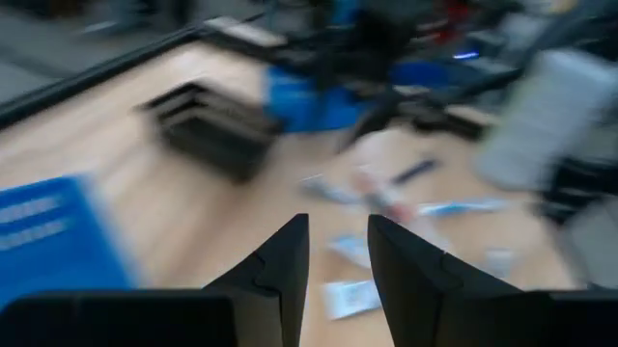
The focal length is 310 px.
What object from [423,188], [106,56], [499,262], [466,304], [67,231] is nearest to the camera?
[466,304]

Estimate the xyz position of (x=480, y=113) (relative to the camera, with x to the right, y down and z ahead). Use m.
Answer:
(0.429, -0.160, 0.789)

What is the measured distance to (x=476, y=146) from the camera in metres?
0.64

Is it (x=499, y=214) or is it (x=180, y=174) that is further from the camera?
(x=499, y=214)

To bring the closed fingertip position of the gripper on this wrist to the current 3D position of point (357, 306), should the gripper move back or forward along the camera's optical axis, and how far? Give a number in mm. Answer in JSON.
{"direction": "forward", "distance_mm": 186}

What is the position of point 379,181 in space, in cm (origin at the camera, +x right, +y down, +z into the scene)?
(10.1, 0.8, 46.4)

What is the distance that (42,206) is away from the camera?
248 mm

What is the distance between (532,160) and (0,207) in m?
0.66

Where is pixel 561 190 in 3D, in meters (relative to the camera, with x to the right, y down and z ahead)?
(0.535, 0.030, 0.662)

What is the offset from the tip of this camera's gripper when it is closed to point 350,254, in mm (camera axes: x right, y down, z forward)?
(31, 66, 227)

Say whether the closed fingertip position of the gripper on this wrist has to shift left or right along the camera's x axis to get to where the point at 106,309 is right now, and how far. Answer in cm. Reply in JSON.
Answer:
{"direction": "left", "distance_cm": 3.3}

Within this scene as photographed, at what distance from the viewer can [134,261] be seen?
0.27 metres

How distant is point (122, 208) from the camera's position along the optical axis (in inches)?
12.20

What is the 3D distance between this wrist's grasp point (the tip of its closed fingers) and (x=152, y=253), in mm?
240

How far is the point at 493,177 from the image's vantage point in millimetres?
544

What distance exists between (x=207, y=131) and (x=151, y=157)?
87 mm

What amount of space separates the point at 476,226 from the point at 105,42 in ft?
9.14

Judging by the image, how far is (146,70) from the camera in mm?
519

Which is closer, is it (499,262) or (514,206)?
(499,262)

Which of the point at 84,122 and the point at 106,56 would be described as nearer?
the point at 84,122

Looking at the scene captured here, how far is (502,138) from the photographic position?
0.52 m

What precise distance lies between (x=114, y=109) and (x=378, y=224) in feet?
1.48

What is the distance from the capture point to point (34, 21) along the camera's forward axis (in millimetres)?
2250

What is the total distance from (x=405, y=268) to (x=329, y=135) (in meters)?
0.46

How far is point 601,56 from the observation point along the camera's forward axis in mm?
504

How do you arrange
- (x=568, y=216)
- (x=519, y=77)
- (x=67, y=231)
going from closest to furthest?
(x=67, y=231) → (x=519, y=77) → (x=568, y=216)

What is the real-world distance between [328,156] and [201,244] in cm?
23.8
